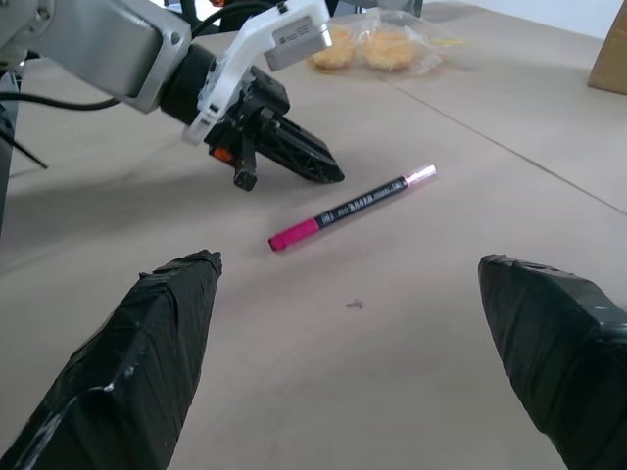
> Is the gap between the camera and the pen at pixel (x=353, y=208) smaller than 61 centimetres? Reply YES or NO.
YES
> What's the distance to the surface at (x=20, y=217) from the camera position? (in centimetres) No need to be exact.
27 centimetres
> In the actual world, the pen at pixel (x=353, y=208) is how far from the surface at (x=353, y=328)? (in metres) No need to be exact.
0.09 metres
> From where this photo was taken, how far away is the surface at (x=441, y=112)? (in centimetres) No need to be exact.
39 centimetres
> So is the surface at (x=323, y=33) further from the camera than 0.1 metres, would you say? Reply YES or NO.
YES
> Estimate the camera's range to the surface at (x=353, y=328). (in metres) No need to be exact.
0.20 metres
